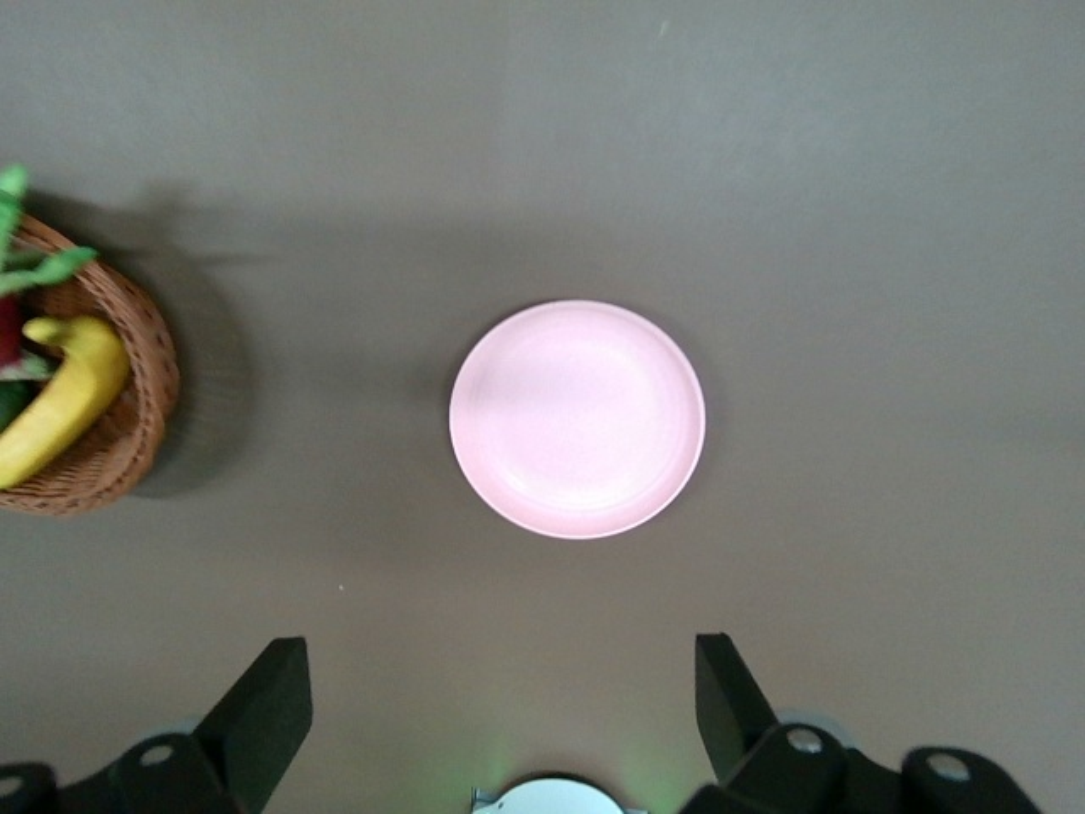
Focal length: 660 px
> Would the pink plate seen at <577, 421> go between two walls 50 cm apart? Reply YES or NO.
YES
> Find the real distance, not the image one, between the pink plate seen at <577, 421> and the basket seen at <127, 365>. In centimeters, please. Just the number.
35.0
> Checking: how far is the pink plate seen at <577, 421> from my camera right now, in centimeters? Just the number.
52.4
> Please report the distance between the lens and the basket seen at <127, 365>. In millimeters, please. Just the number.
500
